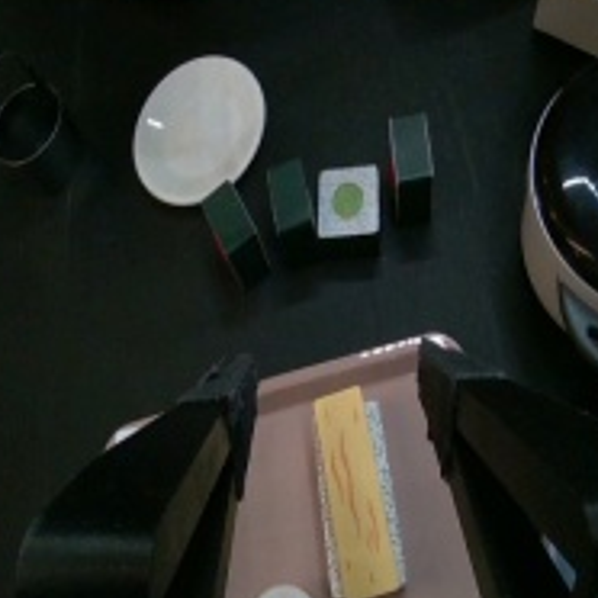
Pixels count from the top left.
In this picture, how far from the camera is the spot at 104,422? roughly 12.7 in
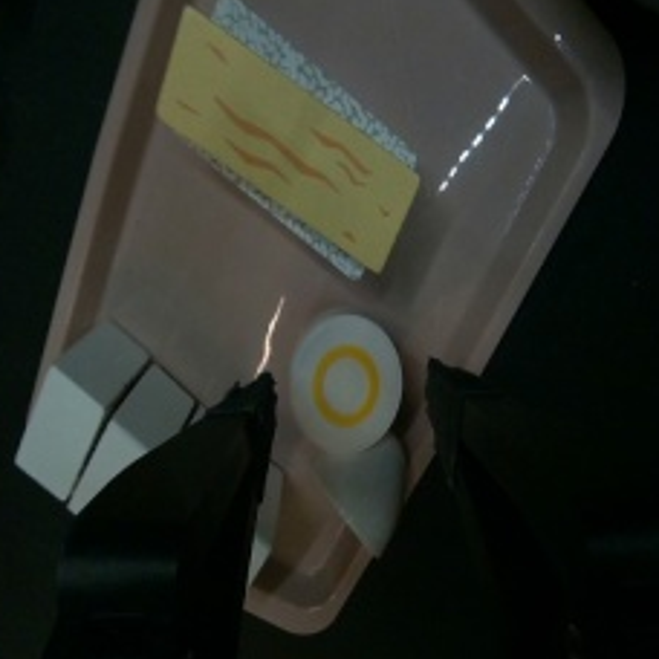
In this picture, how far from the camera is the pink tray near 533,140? roughly 6.4 in
